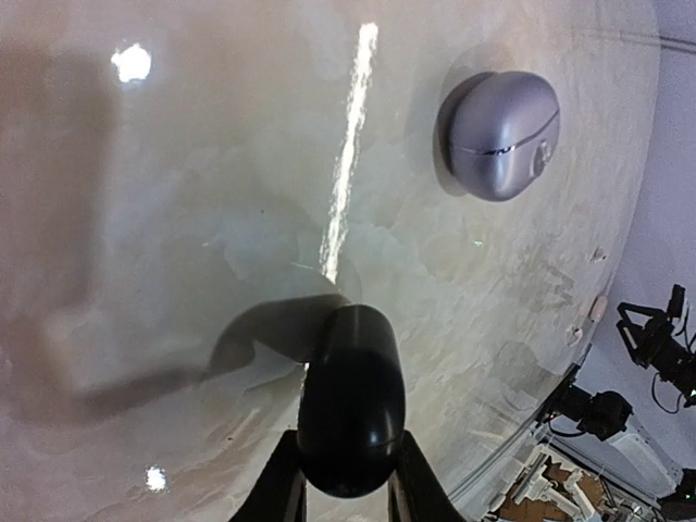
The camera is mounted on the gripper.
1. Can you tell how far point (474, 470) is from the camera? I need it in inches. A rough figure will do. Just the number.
15
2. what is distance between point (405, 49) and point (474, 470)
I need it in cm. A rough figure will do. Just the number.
46
